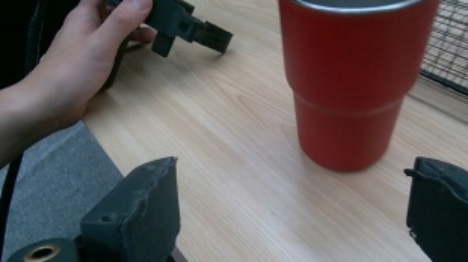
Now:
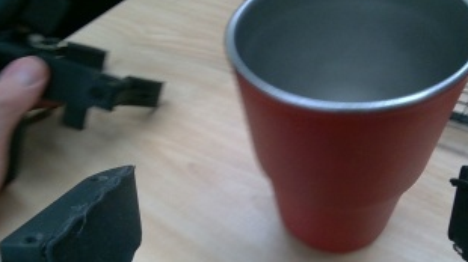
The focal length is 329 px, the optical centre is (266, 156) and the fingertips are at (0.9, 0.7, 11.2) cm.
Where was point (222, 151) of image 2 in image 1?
[266, 91]
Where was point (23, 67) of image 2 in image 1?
out of view
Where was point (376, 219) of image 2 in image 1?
[380, 131]
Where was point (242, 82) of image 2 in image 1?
out of view
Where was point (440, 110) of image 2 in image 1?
[421, 20]
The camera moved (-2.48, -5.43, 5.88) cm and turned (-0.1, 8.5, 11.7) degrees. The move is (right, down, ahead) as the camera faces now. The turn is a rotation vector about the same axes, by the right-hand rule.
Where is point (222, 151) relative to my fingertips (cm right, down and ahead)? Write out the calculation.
Match in image 1: (266, 91)
Lens distortion: small
Without the rotation = (266, 91) rotated by (0.1, -8.5, -11.7) degrees = (204, 96)
Disparity in y = 96 - 151 = -55 px
Pixels from centre = 96 - 156 = -60 px
Depth = (focal length * move down - pixels from centre * move ahead) / disparity = (329 * (-5.43) - (-60) * 5.88) / (-55) = (-1786.47 - (-352.8)) / (-55) = -1433.67 / (-55) = 26.1 cm
Right of the camera = (x - centre x) * depth / focal length = (222 - 266) * 26.1 / 329 = -3.5 cm
Down from the camera = (y - centre y) * depth / focal length = (151 - 156) * 26.1 / 329 = -0.4 cm
Offset = (right, down, depth) - fingertips = (-3.5, -0.4, 26.1) - (0.9, 0.7, 11.2) = (-4.4, -1.1, 14.9) cm
Between the fingers? no
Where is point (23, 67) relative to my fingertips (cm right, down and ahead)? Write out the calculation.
Match in image 1: out of view, so can't triangulate
Depth by eye ≈ 20.6 cm
Right of the camera ≈ -15.4 cm
Down from the camera ≈ -5.7 cm
Offset = (right, down, depth) - fingertips = (-15.4, -5.7, 20.6) - (0.9, 0.7, 11.2) = (-16.3, -6.4, 9.4) cm
Between the fingers? no
